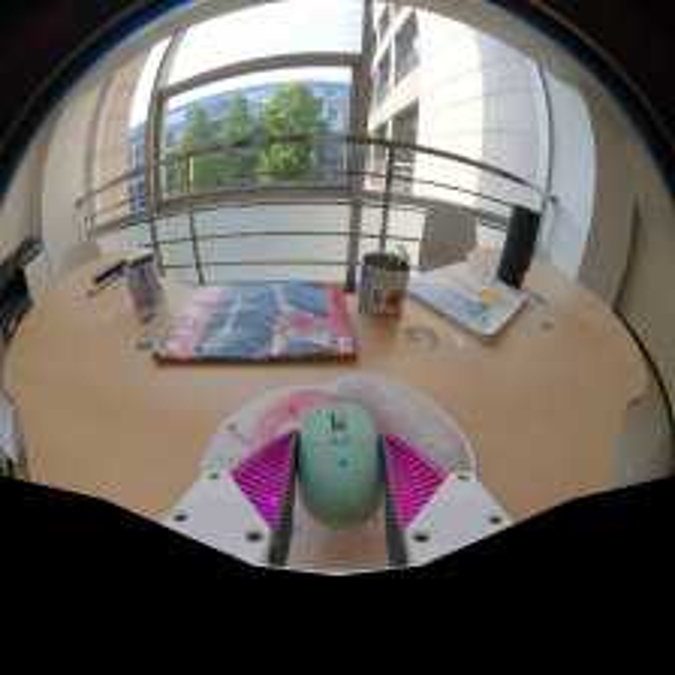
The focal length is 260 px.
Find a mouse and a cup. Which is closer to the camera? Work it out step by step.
Mouse: pixel (342, 471), depth ≈ 12.3 cm
Cup: pixel (384, 278), depth ≈ 35.6 cm
Depths: 12.3 < 35.6
Closer to the camera: mouse
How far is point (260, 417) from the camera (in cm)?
24.7
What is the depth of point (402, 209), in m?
1.566
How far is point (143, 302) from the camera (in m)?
0.398
